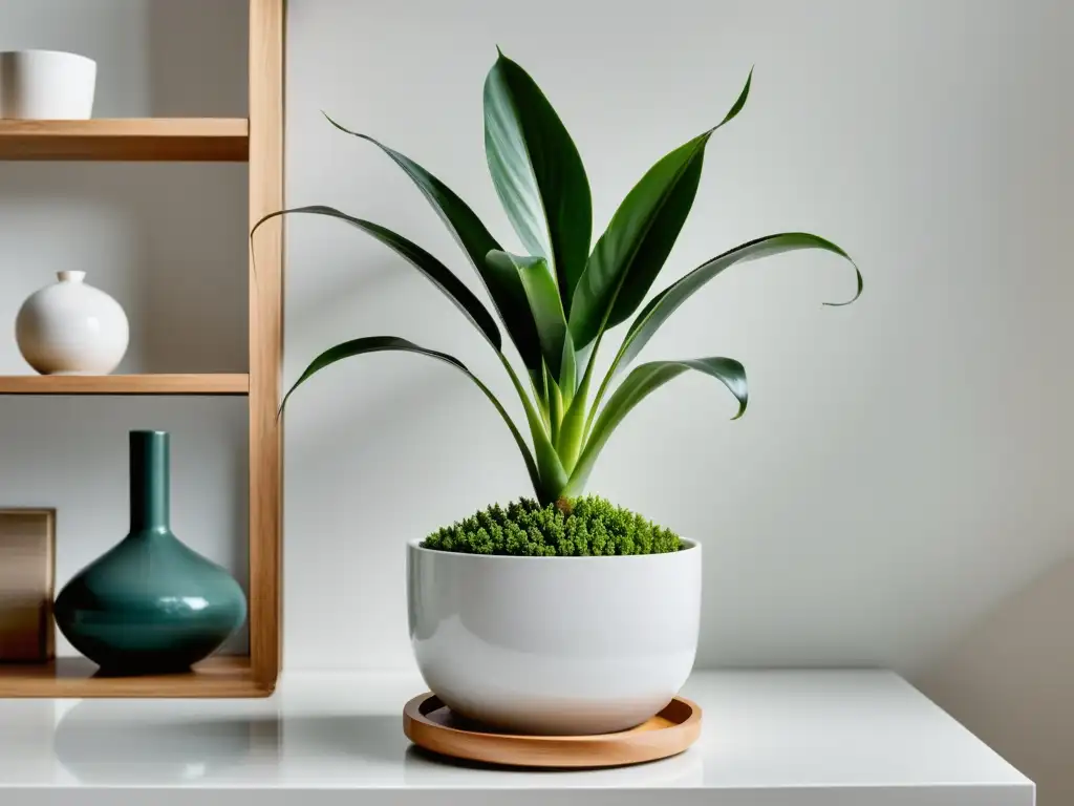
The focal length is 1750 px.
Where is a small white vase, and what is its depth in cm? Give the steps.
Location: (72, 329)
Opposite edges: (15, 319), (128, 339)
Span in the image = √((128 - 15)² + (339 - 319)²) = 115 px
Real span ≈ 8.1 cm
Depth = focal length × real span / span in the image = 1750 × 8.1 / 115 = 123.3 cm
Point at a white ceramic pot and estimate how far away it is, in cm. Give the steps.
Location: (555, 635)
Opposite edges: (411, 633), (695, 639)
Span in the image = √((695 - 411)² + (639 - 633)²) = 284 px
Real span ≈ 17.2 cm
Depth = focal length × real span / span in the image = 1750 × 17.2 / 284 = 106.0 cm
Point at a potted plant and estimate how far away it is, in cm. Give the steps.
Location: (561, 547)
Opposite edges: (539, 90), (555, 729)
Span in the image = √((555 - 539)² + (729 - 90)²) = 639 px
Real span ≈ 39.9 cm
Depth = focal length × real span / span in the image = 1750 × 39.9 / 639 = 109.3 cm
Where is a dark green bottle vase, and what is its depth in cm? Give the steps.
Location: (149, 586)
Opposite edges: (147, 672), (155, 431)
Span in the image = √((155 - 147)² + (672 - 431)²) = 241 px
Real span ≈ 17.2 cm
Depth = focal length × real span / span in the image = 1750 × 17.2 / 241 = 124.9 cm
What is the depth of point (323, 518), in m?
1.339
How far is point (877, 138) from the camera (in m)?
1.348
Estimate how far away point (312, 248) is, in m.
1.339
